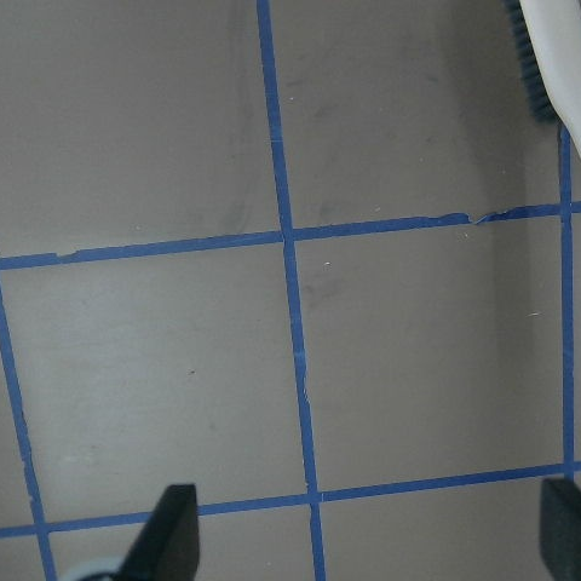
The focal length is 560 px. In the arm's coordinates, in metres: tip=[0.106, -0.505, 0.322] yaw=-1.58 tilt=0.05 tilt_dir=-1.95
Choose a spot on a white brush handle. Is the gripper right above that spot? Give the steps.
White brush handle: at (554, 21)
Where the gripper would land: (322, 316)
Error right in the image ≈ 0.167 m
Error up in the image ≈ 0.223 m
Image right, in the arm's axes = (cos(yaw), sin(yaw)) = (cos(-1.58), sin(-1.58)) = (-0.009, -1.000)
Image up, in the arm's axes = (-sin(yaw), cos(yaw)) = (1.000, -0.009)
Move = error right × image right + error up × image up = 0.167 × (-0.009, -1.000) + 0.223 × (1.000, -0.009) = (0.221, -0.169) m
Goal = tip + move = (0.106, -0.505) + (0.221, -0.169) = (0.327, -0.674) m
Length of the move = √(0.221² + (-0.169)²) = 0.278 m
Lined up (within 0.02 m)? 0.278 ≥ 0.02, so no
